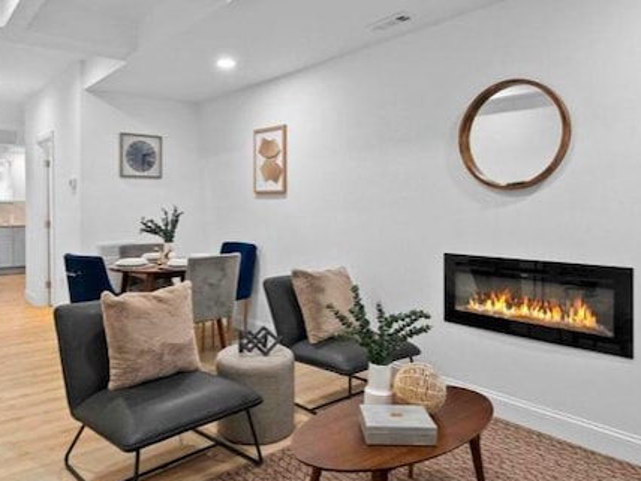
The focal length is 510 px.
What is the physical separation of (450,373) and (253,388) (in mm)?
1454

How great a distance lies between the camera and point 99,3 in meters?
3.64

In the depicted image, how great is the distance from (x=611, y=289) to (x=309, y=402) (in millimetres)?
1857

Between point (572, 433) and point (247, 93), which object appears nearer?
point (572, 433)

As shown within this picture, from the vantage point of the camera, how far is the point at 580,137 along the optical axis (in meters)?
2.83

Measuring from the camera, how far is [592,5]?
108 inches

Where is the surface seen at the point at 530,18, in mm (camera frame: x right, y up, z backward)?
(1189, 1266, -2957)

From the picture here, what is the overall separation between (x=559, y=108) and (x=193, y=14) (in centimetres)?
229

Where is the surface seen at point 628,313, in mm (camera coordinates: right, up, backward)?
(1532, -361, -2730)

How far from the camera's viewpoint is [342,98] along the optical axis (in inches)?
161

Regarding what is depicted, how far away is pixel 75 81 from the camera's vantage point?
202 inches

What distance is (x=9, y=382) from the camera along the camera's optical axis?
3.55 meters

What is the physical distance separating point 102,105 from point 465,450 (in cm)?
454

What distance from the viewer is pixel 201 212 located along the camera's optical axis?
5.75m

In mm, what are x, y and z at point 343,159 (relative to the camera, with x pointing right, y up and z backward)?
(178, 656, -4111)

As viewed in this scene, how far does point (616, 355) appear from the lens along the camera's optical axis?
109 inches

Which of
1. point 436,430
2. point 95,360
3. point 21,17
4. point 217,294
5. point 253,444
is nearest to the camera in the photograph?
point 436,430

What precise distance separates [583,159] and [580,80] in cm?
42

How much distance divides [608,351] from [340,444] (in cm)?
168

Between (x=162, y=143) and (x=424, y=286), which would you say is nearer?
(x=424, y=286)

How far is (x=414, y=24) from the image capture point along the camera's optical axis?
3.39 metres

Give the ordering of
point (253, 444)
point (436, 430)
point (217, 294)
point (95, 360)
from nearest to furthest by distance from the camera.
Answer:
point (436, 430) < point (95, 360) < point (253, 444) < point (217, 294)

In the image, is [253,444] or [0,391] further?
[0,391]
